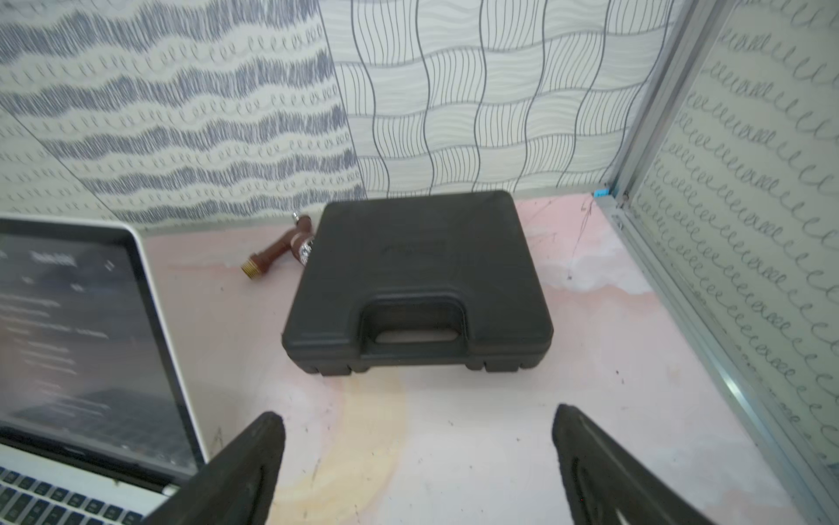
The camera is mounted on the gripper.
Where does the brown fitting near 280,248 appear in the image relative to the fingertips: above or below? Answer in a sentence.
The brown fitting near 280,248 appears above the fingertips in the image.
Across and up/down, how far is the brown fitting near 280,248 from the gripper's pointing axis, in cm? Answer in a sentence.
The gripper should go 17.8 centimetres to the left and 7.3 centimetres down.
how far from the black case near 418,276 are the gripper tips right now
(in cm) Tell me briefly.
My estimate: 18.1 centimetres.
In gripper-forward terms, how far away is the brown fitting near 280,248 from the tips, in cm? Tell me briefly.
The brown fitting near 280,248: 28.2 centimetres.
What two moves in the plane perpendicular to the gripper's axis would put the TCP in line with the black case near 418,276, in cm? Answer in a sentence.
Aligning the claw with the black case near 418,276 in the gripper frame takes 0.1 centimetres to the right and 5.0 centimetres down.
